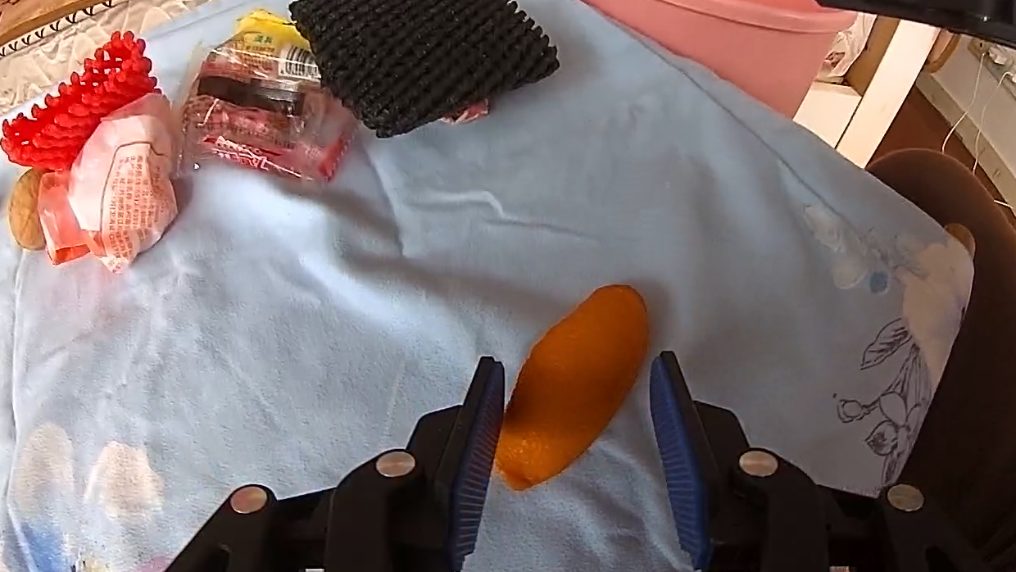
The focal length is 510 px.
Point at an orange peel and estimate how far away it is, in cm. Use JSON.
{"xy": [575, 384], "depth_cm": 12.1}
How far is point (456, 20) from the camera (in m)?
0.20
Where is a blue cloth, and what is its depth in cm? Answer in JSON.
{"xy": [493, 224], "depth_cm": 17.5}
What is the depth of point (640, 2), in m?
0.26
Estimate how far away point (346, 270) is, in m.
0.15
